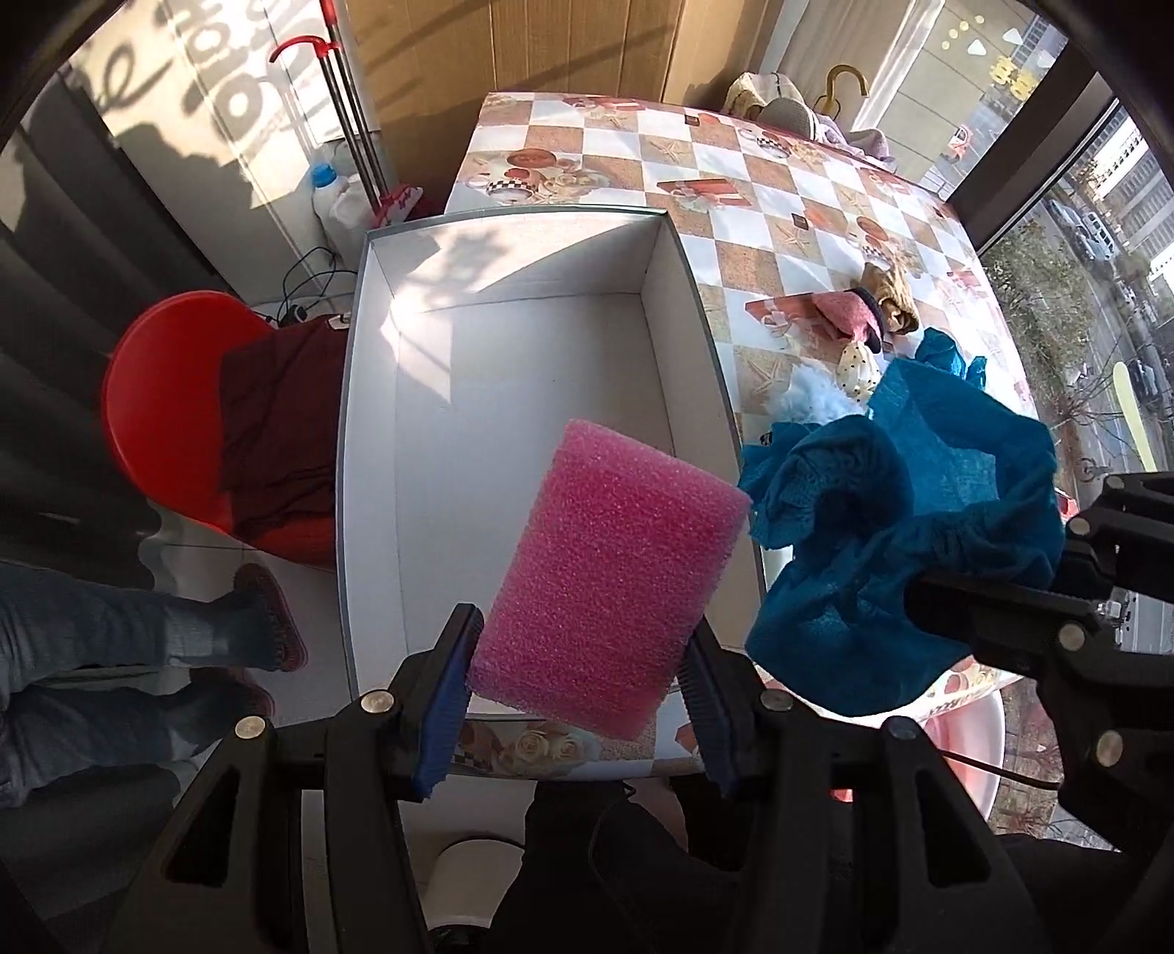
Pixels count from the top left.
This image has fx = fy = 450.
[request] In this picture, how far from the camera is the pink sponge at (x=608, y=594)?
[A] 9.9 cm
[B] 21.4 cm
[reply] [A]
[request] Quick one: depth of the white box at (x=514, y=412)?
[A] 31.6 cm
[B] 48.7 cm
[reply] [A]
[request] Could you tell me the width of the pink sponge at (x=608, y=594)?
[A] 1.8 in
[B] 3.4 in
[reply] [A]
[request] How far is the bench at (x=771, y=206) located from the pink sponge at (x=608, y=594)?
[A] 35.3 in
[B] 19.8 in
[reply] [B]
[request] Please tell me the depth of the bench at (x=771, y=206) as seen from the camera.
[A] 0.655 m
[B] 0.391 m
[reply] [B]
